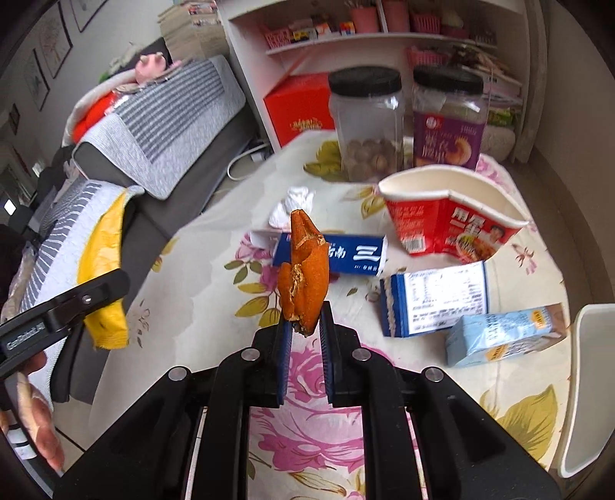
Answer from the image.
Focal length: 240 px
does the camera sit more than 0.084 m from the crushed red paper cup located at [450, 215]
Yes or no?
yes
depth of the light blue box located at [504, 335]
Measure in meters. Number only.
0.127
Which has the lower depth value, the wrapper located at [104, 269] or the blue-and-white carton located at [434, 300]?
wrapper
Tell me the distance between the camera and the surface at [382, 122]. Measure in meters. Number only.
0.250
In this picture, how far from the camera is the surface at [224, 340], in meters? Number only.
0.244
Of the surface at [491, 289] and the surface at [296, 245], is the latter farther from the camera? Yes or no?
no
